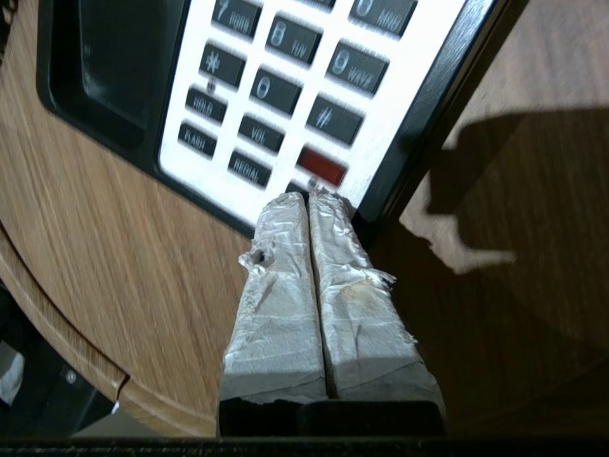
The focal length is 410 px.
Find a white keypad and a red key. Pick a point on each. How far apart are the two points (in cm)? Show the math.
White keypad: at (268, 95), depth: about 12.5 cm
Red key: at (321, 166), depth: about 12.4 cm
Offset across the image: about 2.7 cm
Depth offset = 12.5 - 12.4 = 0.1 cm
Straight-line distance = sqrt(offset across the image^2 + depth offset^2) = sqrt(2.7^2 + 0.1^2) = 2.7 cm
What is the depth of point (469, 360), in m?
0.153
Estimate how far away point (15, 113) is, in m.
0.233
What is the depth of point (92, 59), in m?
0.168
